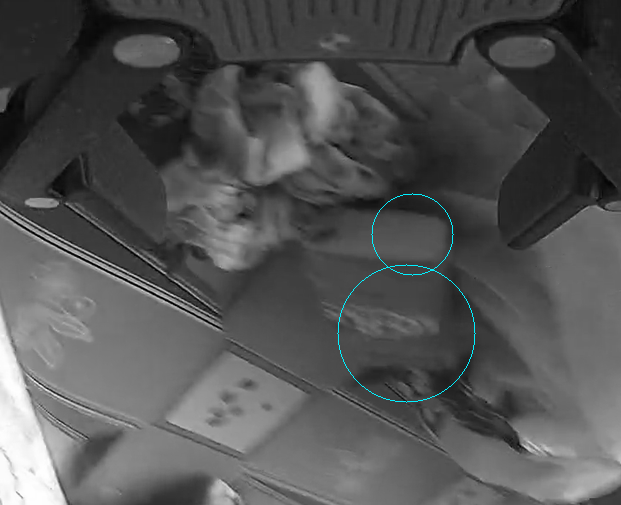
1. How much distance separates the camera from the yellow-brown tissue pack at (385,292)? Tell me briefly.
Around 245mm.
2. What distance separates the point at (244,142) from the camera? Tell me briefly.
Around 221mm.
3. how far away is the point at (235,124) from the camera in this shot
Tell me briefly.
Roughly 219mm from the viewpoint.
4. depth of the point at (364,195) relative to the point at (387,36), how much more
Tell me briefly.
Just about 193mm.
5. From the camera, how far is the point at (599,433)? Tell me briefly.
Looks like 244mm.
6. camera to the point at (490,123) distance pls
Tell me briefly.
Maybe 250mm.
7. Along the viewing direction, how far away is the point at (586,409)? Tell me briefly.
Roughly 240mm from the viewpoint.
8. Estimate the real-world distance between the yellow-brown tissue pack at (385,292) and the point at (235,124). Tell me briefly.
About 86mm.
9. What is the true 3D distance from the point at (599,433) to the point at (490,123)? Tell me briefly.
138mm or so.
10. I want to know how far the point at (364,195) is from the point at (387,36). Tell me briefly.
Best guess: 193mm.
